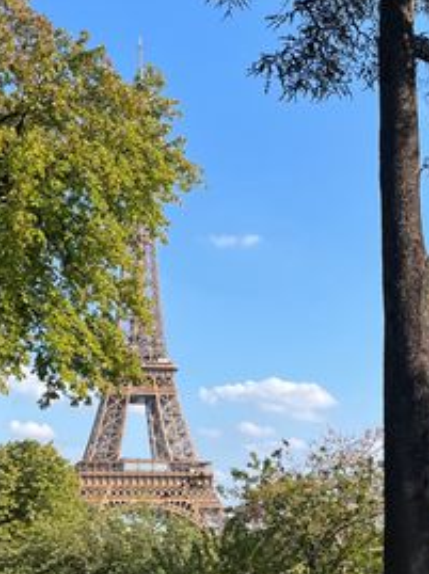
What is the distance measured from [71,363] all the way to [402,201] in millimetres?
7169

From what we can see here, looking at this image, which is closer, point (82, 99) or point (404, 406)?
point (404, 406)

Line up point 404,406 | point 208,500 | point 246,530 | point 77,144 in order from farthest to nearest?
point 208,500 > point 246,530 > point 77,144 > point 404,406

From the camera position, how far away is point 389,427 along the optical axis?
1214cm

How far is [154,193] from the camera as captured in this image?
64.4 feet

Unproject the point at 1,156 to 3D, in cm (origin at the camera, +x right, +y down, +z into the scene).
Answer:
(-327, -199, 1725)

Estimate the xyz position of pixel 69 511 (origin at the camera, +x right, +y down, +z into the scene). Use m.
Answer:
(-6.87, 10.58, 53.78)

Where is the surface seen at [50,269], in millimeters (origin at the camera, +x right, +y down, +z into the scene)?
(-2629, -275, 18074)

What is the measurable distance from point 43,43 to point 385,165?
7.34 m

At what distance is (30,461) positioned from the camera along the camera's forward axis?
62606 mm

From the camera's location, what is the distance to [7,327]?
17.5 metres

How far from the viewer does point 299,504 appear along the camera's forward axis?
2247 centimetres

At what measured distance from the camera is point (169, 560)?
30487 mm

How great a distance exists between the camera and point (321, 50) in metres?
16.5

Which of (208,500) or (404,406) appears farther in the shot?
(208,500)

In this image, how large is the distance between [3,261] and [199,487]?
52365 mm

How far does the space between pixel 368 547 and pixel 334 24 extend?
10.6 metres

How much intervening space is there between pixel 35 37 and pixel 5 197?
2940 millimetres

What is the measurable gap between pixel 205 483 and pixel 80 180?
169 feet

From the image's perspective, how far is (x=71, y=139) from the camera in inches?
685

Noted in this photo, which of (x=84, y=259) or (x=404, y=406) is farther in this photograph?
(x=84, y=259)

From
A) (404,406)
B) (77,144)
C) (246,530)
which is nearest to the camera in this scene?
(404,406)

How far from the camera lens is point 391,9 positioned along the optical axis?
13374 millimetres
